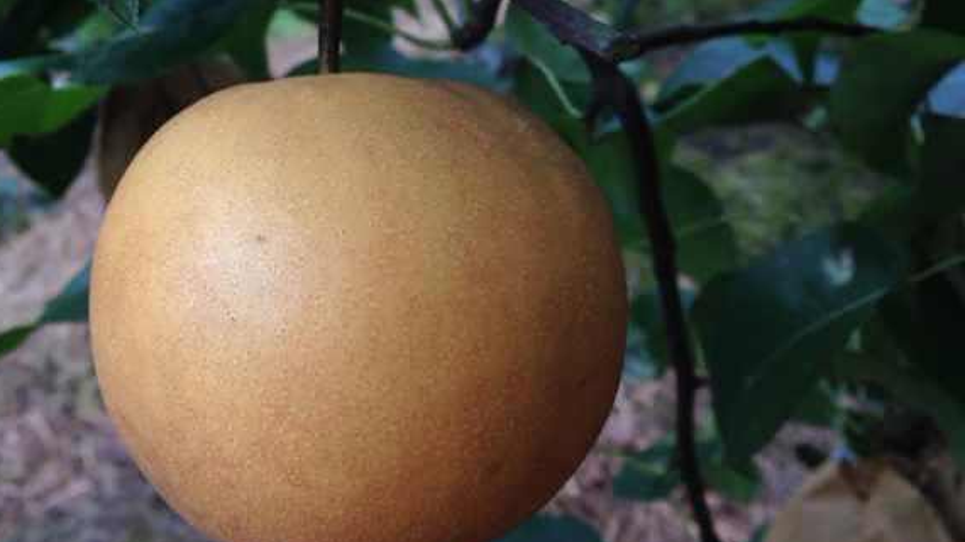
Q: distance between the golden brown pear at (356, 319) and the surface at (202, 249)? About 30 mm apart.
Find the depth of the golden brown pear at (356, 319). About 305 mm from the camera.
Give me the range from the camera to the surface at (303, 481). Approximately 312 mm.
Between the surface at (918, 63) and the surface at (303, 481), what's the distance? Best guess: 219 mm.
Say which is more distant from the camera: the surface at (202, 249) or the surface at (918, 63). The surface at (918, 63) is further away.
